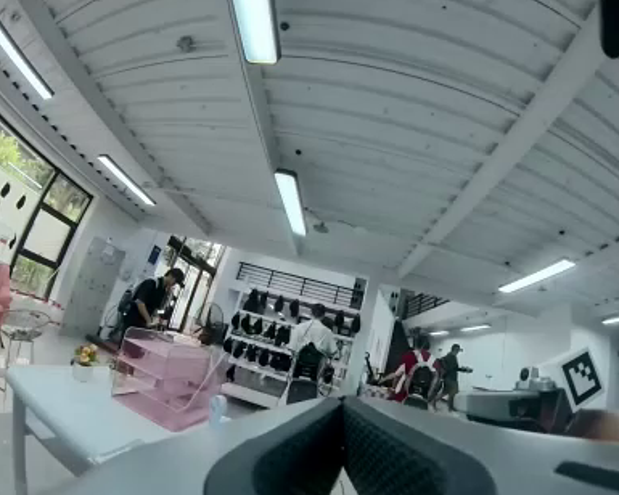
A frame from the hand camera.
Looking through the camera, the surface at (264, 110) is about 194 centimetres away.
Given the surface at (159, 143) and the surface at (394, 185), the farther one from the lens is the surface at (159, 143).
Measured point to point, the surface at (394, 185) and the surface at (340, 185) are 61 centimetres apart.
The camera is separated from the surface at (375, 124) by 187 centimetres.
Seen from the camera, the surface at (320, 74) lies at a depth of 162 centimetres.
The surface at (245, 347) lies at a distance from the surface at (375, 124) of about 339 centimetres.
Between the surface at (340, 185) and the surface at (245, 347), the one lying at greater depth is the surface at (245, 347).
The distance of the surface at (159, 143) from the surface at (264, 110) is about 176 centimetres.
